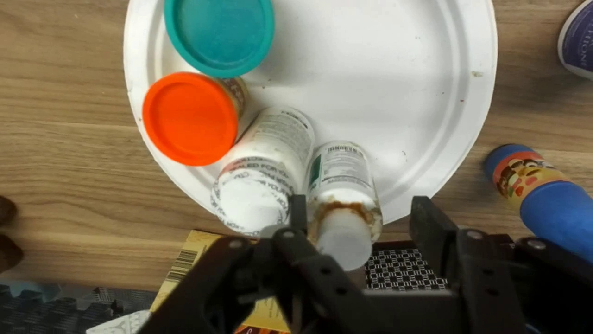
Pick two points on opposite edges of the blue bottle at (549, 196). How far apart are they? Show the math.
Actual size ≈ 3.4 cm
Edges: (526, 226), (565, 176)
Apparent size = √((565 − 526)² + (226 − 176)²) = 63 px
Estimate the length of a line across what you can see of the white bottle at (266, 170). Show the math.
Actual size ≈ 4.4 cm
Edges: (226, 154), (304, 185)
Apparent size = √((304 − 226)² + (185 − 154)²) = 84 px
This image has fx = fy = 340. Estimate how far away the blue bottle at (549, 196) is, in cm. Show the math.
Distance = focal length × actual size ÷ apparent size = 340 × 3.4 ÷ 63 = 18.3 cm
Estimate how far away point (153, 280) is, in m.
0.321
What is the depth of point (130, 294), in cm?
52.6
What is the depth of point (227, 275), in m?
0.100
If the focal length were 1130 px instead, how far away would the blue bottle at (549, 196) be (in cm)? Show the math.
Distance = focal length × actual size ÷ apparent size = 1130 × 3.4 ÷ 63 = 61.0 cm
